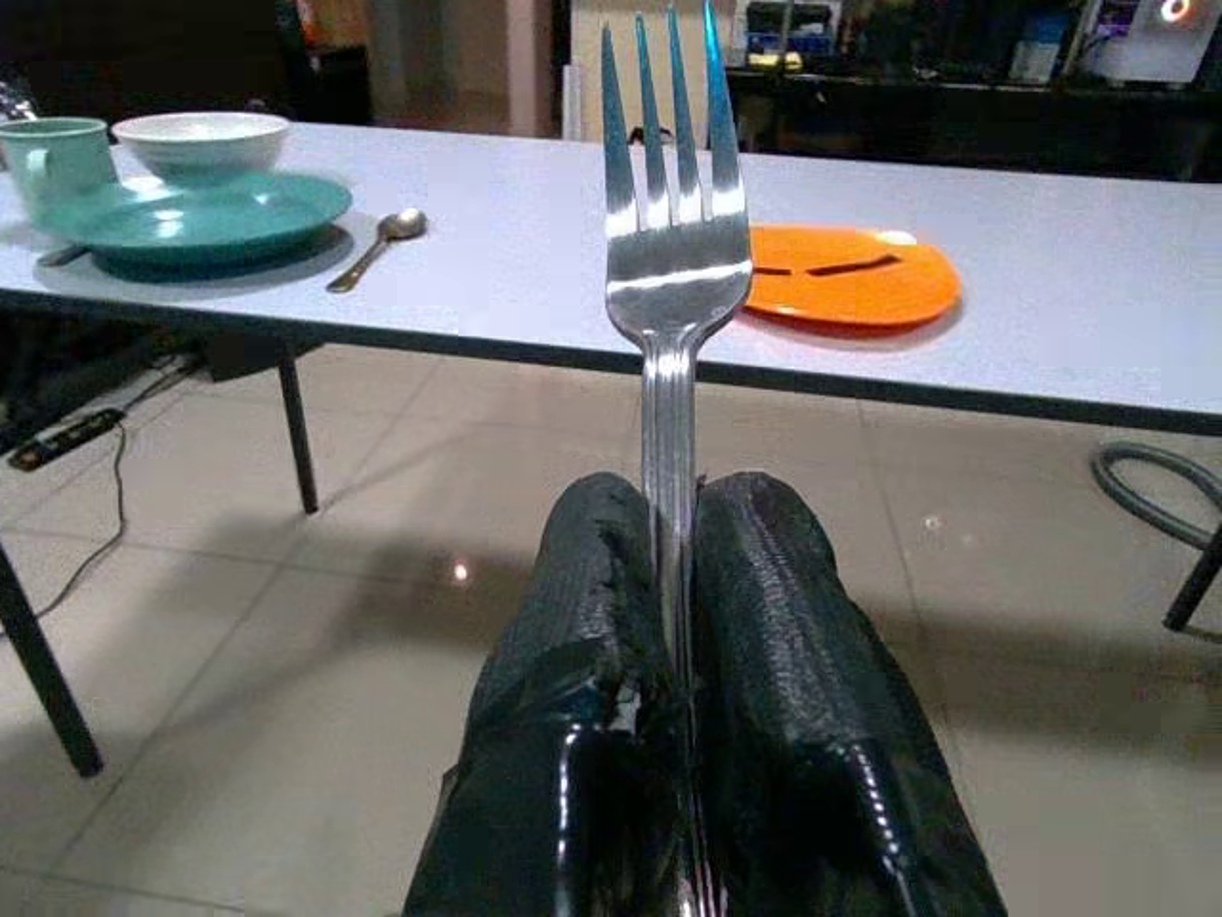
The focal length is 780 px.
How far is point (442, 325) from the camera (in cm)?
49.0
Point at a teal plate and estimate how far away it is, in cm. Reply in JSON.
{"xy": [249, 218], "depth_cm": 63.6}
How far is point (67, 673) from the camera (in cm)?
108.1
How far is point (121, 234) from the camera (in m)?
0.594
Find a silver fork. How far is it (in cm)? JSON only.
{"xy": [676, 258], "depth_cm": 12.4}
